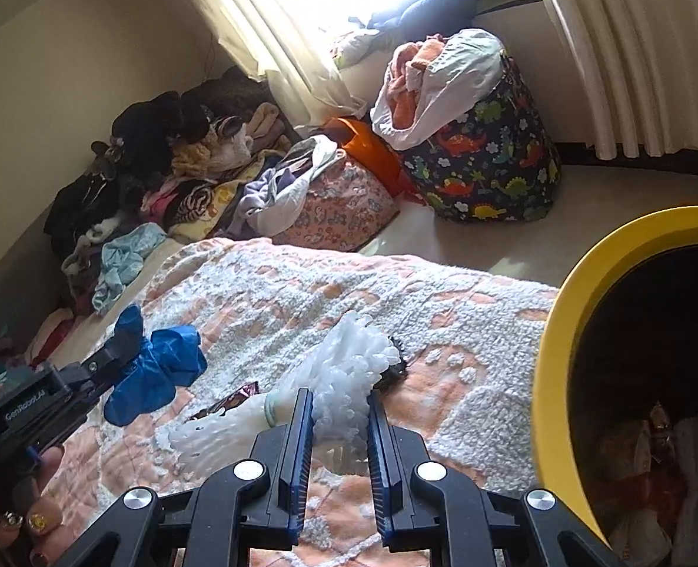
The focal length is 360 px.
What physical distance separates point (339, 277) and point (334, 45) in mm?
1611

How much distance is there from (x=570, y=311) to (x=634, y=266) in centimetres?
7.1

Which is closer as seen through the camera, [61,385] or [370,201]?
[61,385]

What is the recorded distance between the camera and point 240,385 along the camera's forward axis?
313 millimetres

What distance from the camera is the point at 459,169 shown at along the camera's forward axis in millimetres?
1021

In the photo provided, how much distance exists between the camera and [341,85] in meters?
1.543

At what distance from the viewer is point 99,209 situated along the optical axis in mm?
1420

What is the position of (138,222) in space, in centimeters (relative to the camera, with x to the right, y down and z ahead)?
(-98.6, -30.7, 148.2)

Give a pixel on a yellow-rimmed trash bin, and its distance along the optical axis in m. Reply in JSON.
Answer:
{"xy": [565, 338], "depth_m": 0.165}

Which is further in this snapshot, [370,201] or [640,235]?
[370,201]

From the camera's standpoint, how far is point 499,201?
3.408 ft

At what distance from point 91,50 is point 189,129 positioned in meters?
1.393

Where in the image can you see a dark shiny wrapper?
(230, 400)

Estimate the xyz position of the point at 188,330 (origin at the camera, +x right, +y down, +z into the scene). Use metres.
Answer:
(-0.098, 0.028, 0.205)

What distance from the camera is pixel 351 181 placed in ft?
4.642

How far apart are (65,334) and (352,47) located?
6.366 ft

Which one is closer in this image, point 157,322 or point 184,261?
point 157,322

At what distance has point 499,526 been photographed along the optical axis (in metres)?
0.059

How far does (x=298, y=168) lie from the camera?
1410 millimetres
